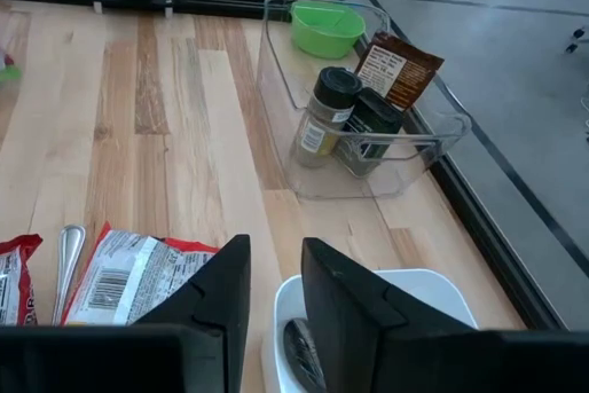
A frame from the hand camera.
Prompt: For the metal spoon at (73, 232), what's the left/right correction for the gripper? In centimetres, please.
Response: left 16 centimetres

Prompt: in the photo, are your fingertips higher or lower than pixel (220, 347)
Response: higher

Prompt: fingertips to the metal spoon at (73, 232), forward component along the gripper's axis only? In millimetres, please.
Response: 201 millimetres

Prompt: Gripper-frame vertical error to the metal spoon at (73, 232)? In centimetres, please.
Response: down 10 centimetres

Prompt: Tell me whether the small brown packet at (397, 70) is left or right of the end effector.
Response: right

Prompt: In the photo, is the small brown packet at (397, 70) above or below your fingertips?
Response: above

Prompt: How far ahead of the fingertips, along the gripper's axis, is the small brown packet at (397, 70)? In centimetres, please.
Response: 35 centimetres

